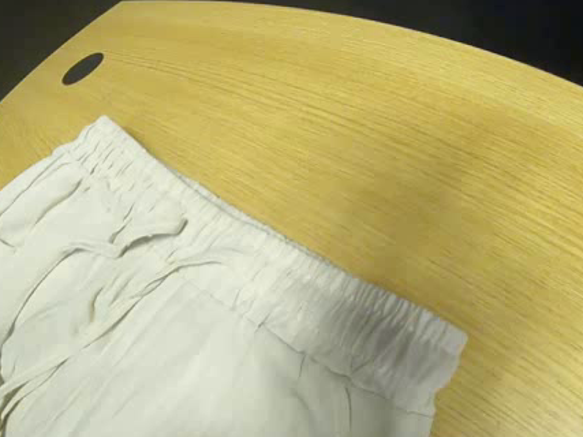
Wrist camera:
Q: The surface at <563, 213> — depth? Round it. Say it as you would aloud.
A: Eighteen centimetres
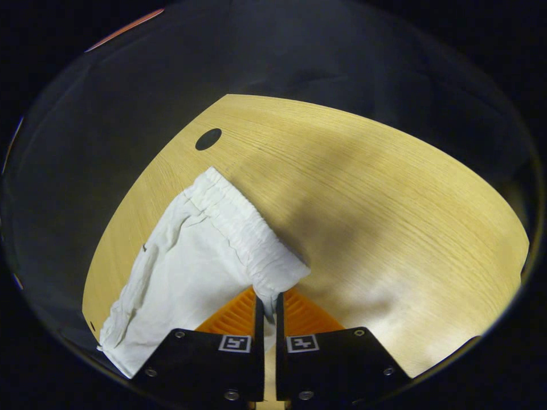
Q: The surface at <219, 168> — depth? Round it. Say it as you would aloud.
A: Twenty-three centimetres
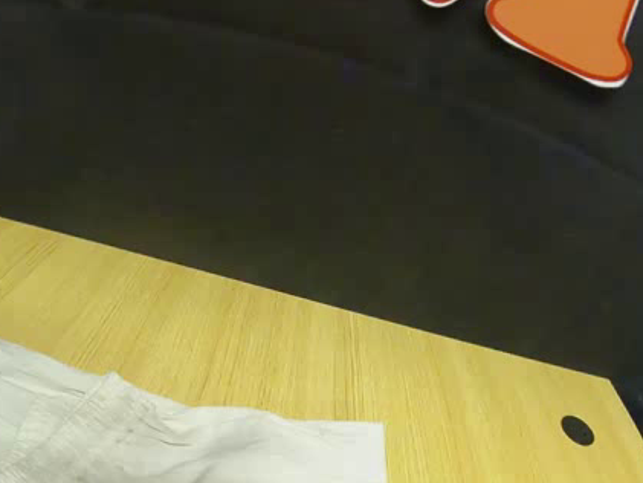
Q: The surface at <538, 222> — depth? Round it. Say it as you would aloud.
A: Fifty centimetres
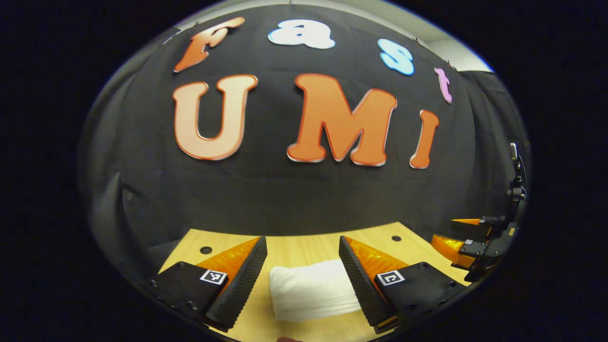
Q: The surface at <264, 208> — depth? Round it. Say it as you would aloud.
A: Forty-eight centimetres
